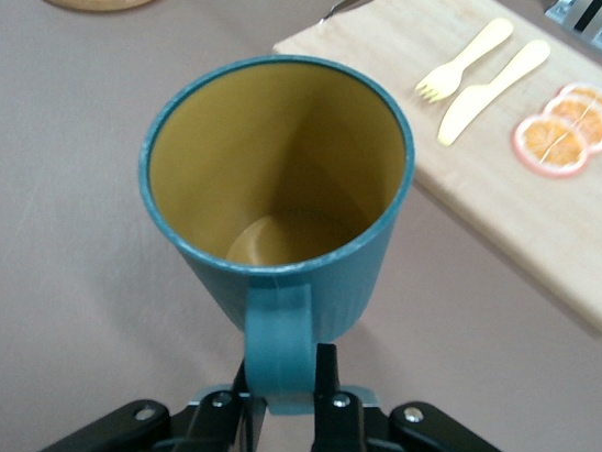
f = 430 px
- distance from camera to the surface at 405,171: 12.2 cm.
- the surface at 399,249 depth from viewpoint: 28.8 cm.
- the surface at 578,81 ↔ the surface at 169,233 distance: 40.8 cm.
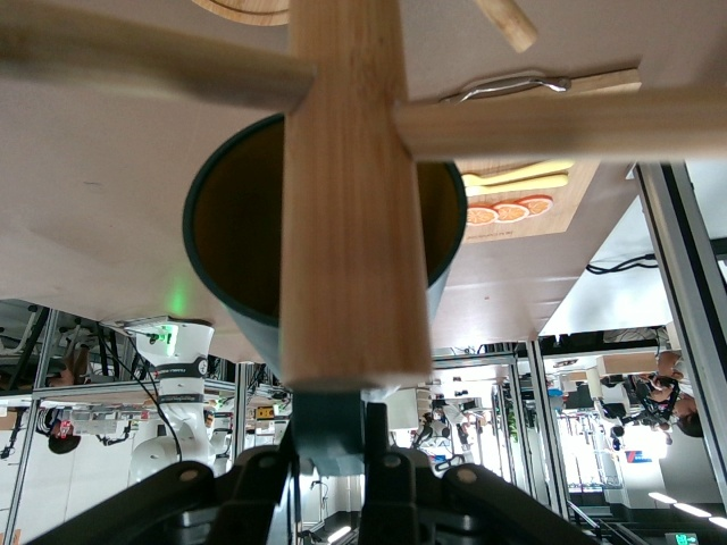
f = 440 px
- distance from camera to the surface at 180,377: 109.1 cm.
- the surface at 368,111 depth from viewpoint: 7.8 cm.
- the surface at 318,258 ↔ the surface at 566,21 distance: 37.5 cm.
